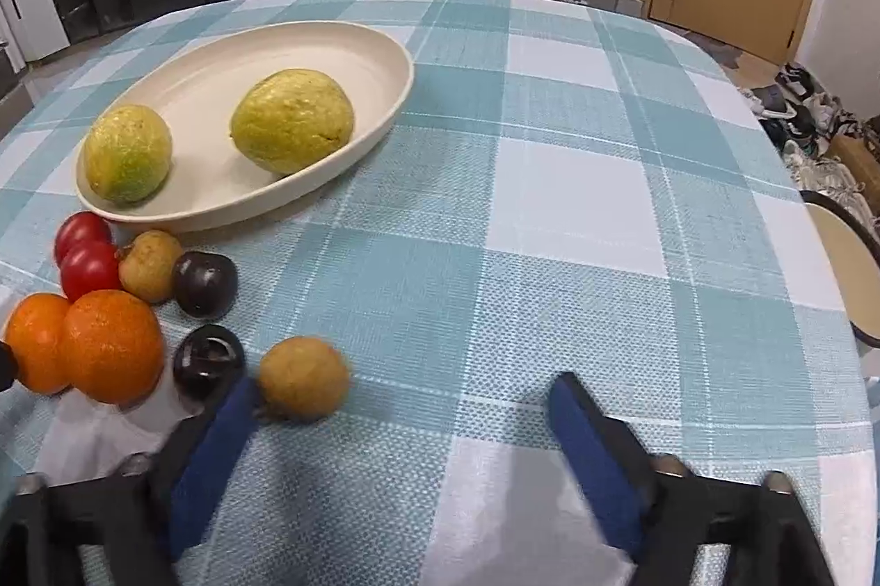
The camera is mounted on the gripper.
[request] If you covered the right half of this photo with your hand, would most of the cream plate seen at 214,187 still be visible?
1: yes
2: no
[reply] 1
[request] Hit the blue-and-white checked cloth seen at 574,193 from its right side, as seen in the image: would it move toward the picture's middle?
1: yes
2: no
[reply] 1
